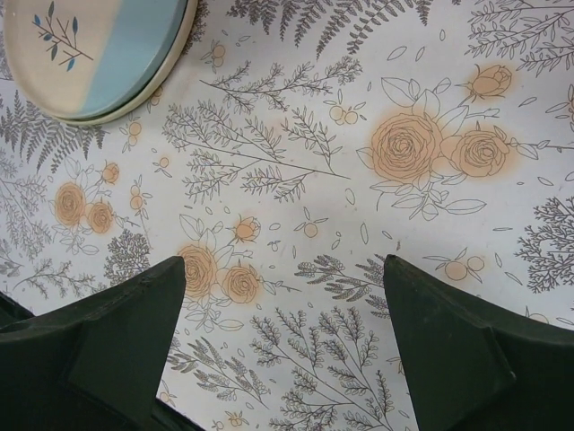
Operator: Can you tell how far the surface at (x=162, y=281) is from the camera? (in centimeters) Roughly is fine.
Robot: 12
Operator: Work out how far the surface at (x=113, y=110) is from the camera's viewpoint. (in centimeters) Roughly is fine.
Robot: 28
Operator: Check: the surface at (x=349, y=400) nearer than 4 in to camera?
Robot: no
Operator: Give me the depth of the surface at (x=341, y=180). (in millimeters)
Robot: 224
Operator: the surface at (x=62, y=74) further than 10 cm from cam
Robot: yes
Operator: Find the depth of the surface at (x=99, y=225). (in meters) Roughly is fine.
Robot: 0.30
